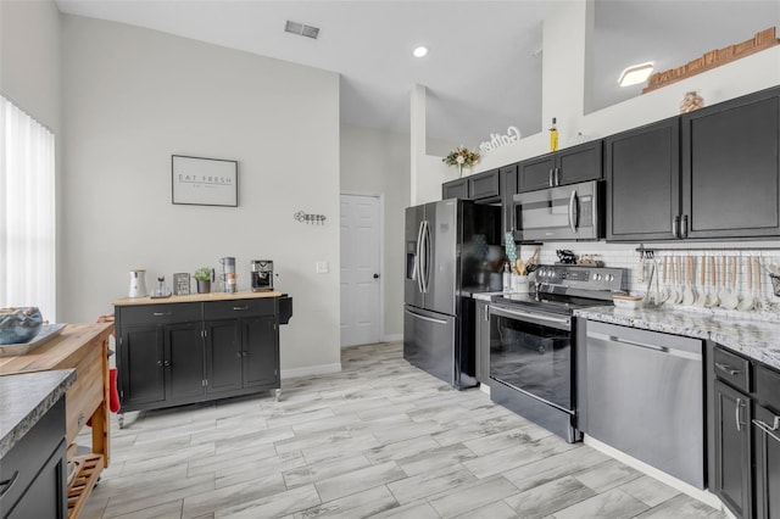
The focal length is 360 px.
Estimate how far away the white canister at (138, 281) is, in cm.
311.1
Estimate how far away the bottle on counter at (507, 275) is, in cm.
362.4
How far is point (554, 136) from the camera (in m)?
3.06
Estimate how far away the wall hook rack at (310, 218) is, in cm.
398.7
